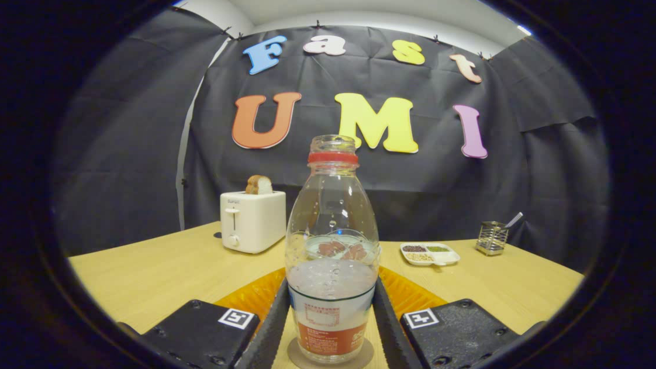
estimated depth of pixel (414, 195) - 670mm
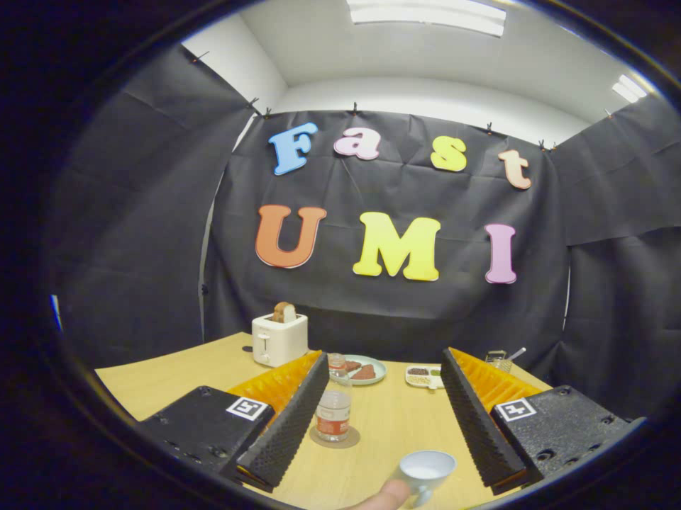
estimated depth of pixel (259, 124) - 1123mm
